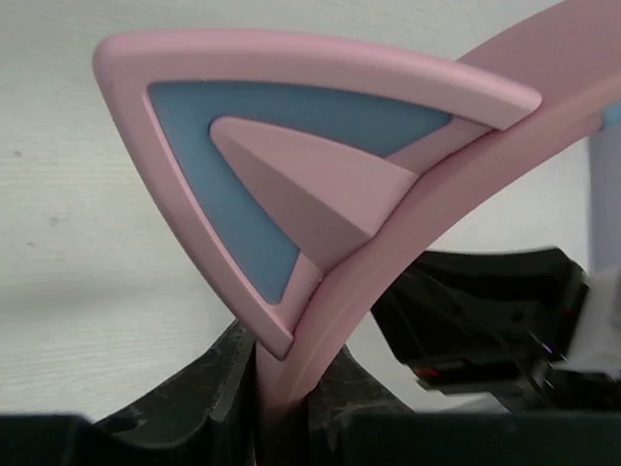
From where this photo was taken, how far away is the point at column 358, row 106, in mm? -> Somewhere near 70 millimeters.
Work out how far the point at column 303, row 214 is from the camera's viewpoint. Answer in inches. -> 3.0 inches from the camera.
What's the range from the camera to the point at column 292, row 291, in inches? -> Depth: 3.3 inches.
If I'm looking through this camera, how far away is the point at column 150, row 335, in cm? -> 37.1 centimeters from the camera.
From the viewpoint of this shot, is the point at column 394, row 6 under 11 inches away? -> nope
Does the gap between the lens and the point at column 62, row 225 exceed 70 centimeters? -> nope
